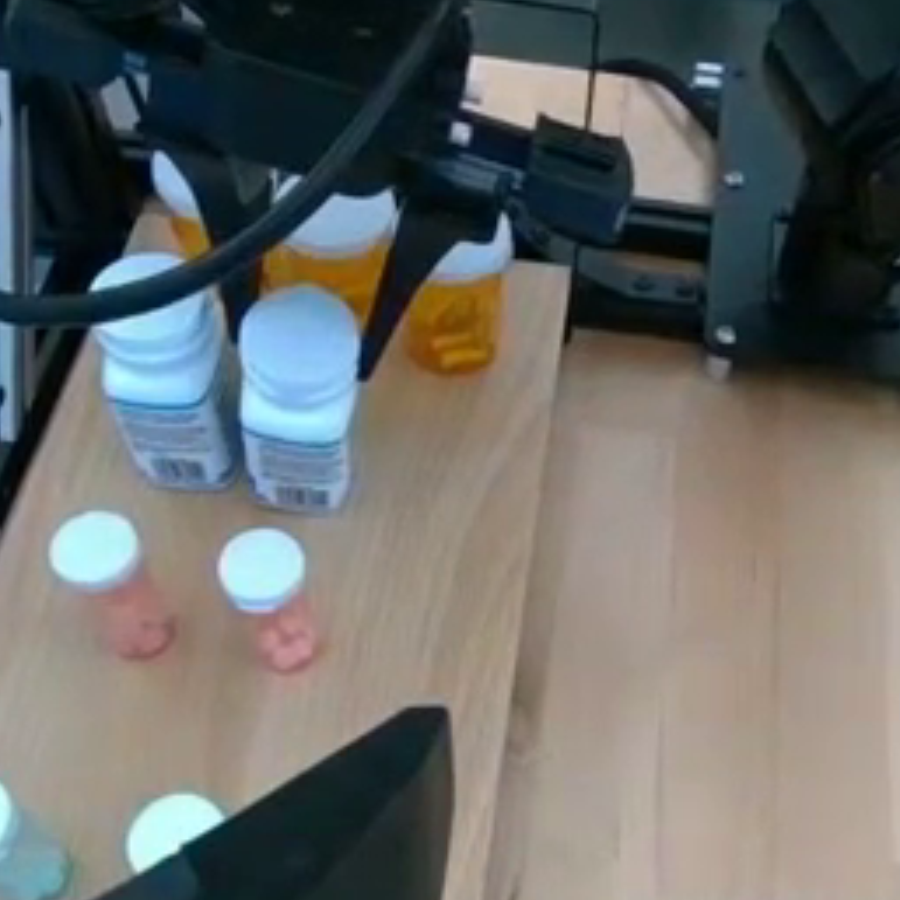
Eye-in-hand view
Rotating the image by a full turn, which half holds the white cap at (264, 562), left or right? left
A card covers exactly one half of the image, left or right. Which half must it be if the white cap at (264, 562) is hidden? left
